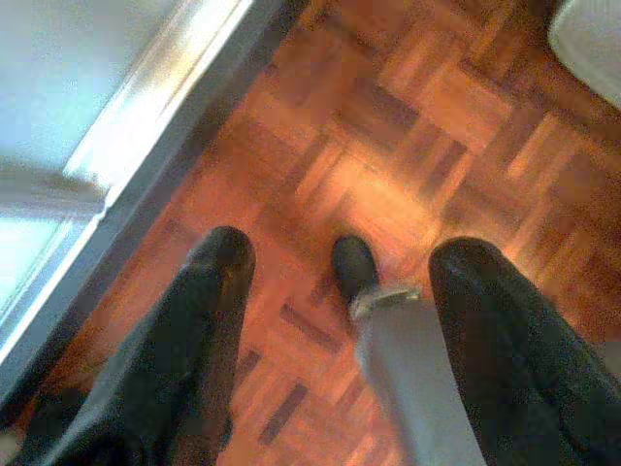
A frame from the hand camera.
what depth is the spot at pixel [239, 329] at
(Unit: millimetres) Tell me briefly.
The range from the camera to the spot at pixel [239, 329] is 91 millimeters.
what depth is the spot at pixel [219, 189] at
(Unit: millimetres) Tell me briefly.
The range from the camera to the spot at pixel [219, 189] is 640 millimeters.
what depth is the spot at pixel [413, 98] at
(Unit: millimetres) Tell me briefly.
The range from the camera to the spot at pixel [413, 98] is 633 millimeters.
